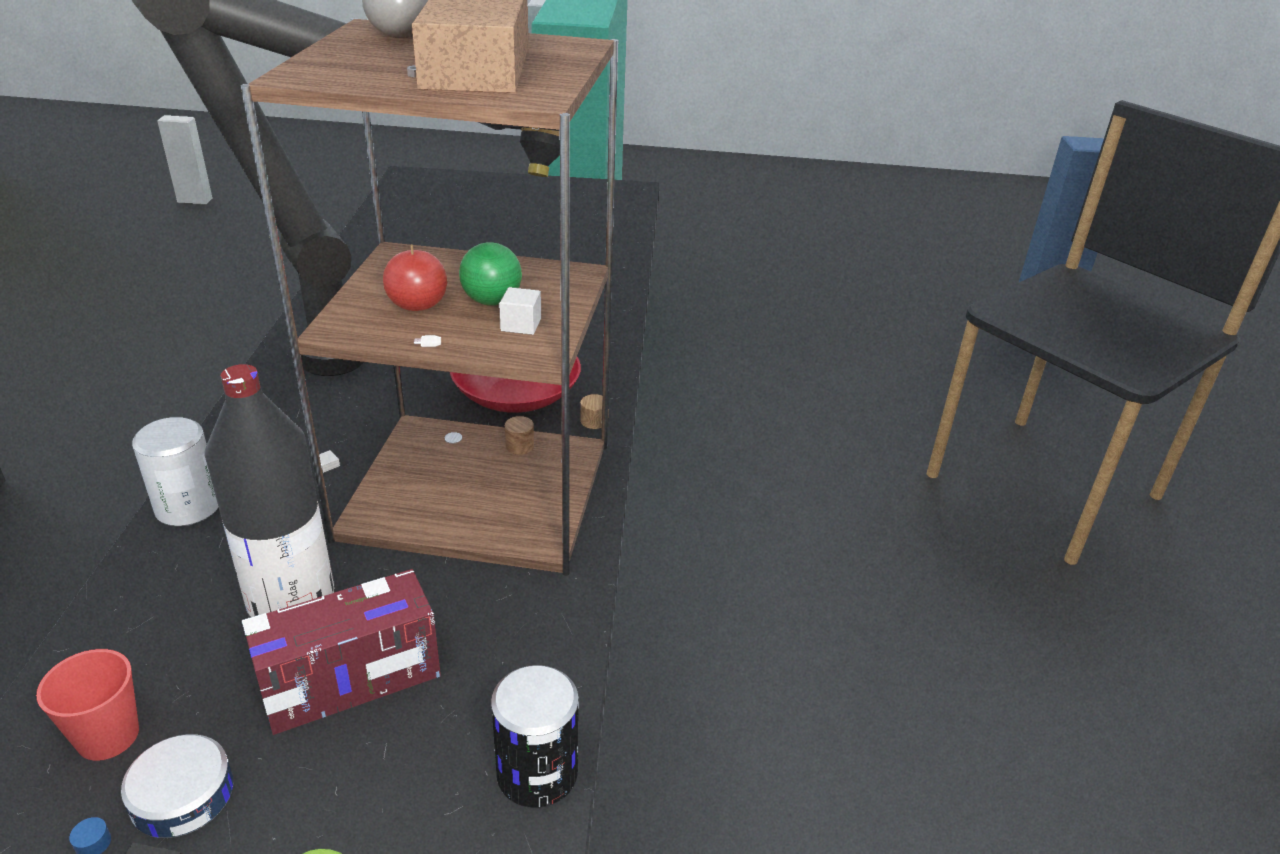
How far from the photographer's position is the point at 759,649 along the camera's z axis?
76.43 inches

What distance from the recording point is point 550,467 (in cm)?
125.3

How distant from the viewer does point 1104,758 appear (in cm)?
176.6

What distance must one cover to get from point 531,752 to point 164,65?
436.1 cm

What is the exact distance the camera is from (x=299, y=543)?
0.939 metres

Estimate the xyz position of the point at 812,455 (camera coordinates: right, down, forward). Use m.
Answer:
(0.433, 0.072, 2.469)

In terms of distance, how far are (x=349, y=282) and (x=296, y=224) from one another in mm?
262

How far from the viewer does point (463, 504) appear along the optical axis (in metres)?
1.187

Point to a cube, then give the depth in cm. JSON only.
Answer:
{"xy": [520, 311], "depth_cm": 100.5}

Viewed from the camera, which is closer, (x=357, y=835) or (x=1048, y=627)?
(x=357, y=835)

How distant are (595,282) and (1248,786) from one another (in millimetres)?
1505

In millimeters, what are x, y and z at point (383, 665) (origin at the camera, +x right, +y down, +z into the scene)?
(-246, 229, 943)

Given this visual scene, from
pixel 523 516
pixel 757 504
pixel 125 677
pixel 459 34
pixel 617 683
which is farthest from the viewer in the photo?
pixel 757 504

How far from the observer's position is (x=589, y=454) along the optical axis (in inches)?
50.33

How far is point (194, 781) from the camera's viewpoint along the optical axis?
843 mm

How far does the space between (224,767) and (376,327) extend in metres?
0.441

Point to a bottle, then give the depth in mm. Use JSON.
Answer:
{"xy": [266, 498], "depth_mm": 891}

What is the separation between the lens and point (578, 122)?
2394mm

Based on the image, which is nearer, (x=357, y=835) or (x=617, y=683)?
(x=357, y=835)
